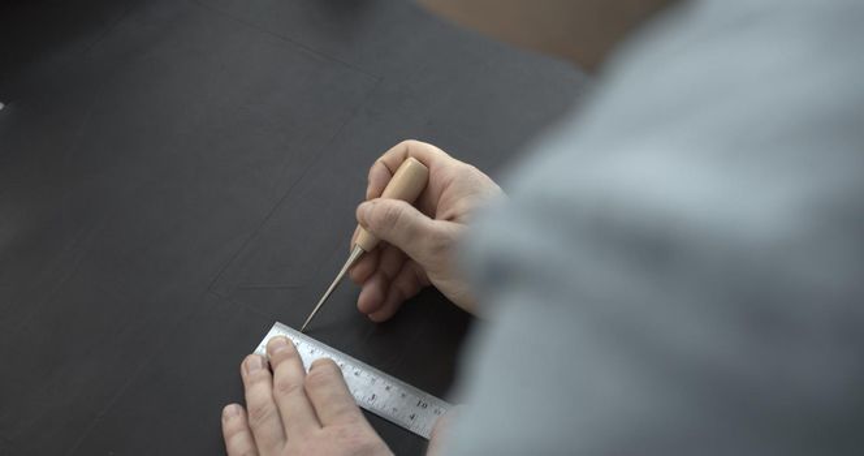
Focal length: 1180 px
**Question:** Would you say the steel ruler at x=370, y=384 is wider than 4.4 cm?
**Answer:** nope

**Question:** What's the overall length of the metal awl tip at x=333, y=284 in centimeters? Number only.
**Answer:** 6.0

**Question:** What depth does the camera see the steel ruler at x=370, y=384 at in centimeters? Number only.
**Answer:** 67.3

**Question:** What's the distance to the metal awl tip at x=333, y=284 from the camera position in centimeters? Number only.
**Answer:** 70.1

